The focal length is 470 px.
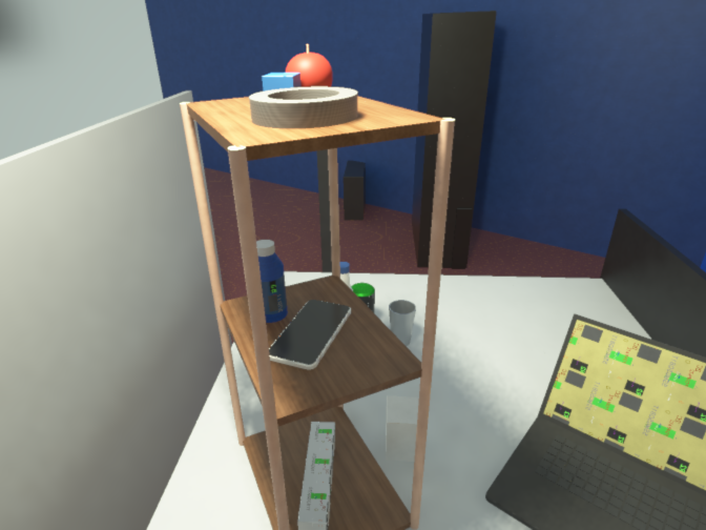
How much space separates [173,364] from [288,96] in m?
0.922

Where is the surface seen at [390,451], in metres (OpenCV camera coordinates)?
(0.067, 0.344, 0.870)

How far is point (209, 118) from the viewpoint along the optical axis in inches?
20.15

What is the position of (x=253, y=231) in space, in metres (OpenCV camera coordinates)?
(-0.091, -0.030, 0.421)

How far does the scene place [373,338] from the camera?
67.5 cm

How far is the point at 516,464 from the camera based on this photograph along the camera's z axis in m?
0.863

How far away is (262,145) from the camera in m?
0.398

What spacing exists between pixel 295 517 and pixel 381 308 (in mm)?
667

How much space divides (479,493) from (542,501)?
10.0cm

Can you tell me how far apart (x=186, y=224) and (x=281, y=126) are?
3.010ft

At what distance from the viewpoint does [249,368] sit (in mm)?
616

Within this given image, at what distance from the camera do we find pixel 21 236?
67.8cm

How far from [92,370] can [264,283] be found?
44.4 cm

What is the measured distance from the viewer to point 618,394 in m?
0.891

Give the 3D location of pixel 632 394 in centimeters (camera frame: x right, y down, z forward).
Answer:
(50.3, 23.4, 87.8)

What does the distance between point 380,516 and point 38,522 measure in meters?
0.552

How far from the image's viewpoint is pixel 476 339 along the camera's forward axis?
3.977ft

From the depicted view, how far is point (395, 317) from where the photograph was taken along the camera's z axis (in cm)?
113.7

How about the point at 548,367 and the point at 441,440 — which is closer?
the point at 441,440
